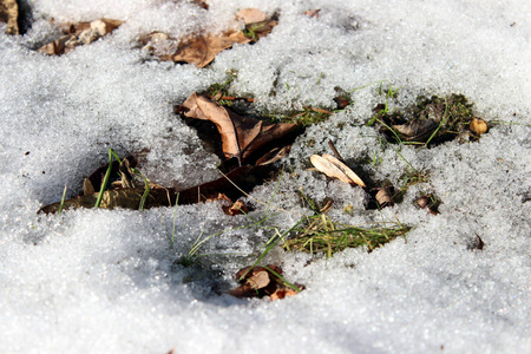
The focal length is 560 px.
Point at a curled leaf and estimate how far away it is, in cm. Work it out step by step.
Location: (235, 128)
Opposite edges: (181, 105), (284, 151)
Size in the image = sqrt((284 - 181)^2 + (151 - 105)^2) = 113 px
Actual size: about 8.5 cm
Depth = focal length * actual size / size in the image = 560 * 8.5 / 113 = 42.1 cm
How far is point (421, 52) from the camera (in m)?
0.483
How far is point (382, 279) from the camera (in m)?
0.339
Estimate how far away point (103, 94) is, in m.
0.450
